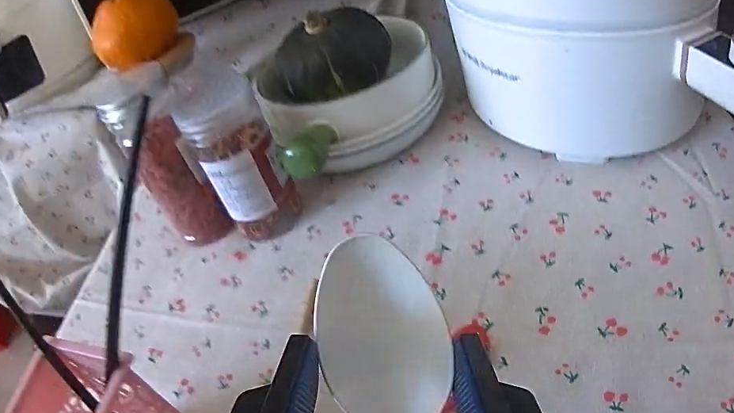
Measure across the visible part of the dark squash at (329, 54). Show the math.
Actual size: about 9.8 cm
Edge pixels: (273, 65), (391, 43)
Size in pixels = sqrt((391 - 273)^2 + (65 - 43)^2) = 120 px
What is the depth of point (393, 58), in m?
0.40
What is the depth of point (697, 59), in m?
0.25
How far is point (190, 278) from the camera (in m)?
0.36
